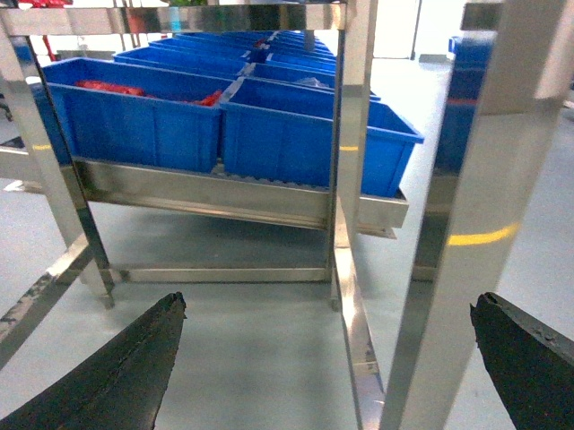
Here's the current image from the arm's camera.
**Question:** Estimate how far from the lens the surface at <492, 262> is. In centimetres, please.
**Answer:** 18.9 cm

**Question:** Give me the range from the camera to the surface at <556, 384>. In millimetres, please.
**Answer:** 71 mm

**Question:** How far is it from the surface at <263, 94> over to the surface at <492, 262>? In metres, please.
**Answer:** 1.043 m

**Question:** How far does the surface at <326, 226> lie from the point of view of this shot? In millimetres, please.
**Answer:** 913 mm

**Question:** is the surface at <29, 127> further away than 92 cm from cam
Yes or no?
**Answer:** no

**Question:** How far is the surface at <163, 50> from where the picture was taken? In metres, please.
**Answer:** 1.463 m

